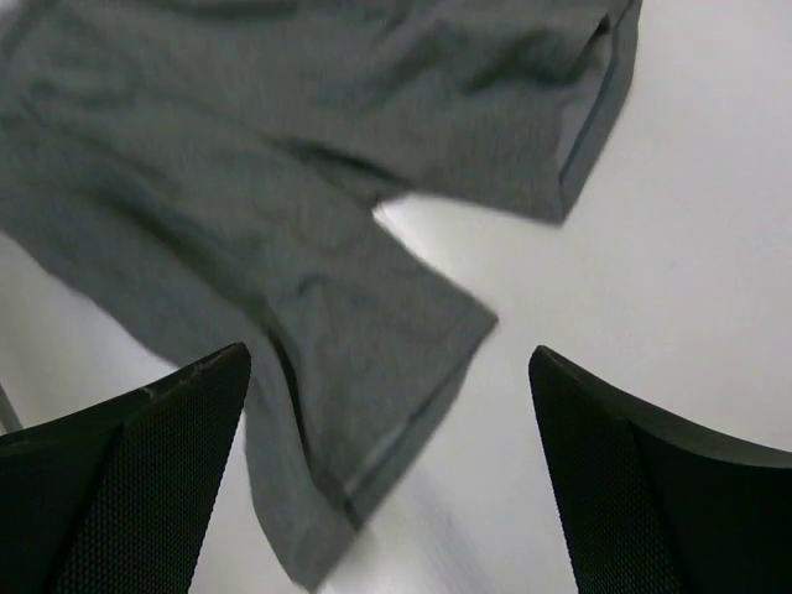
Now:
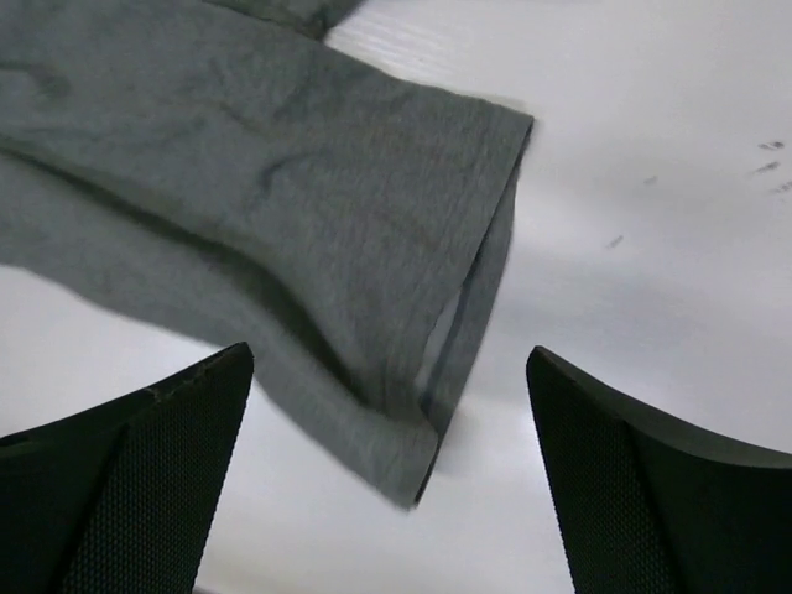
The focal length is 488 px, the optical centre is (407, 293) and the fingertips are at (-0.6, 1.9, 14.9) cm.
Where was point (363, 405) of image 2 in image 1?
[313, 483]
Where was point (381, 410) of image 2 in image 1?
[323, 493]
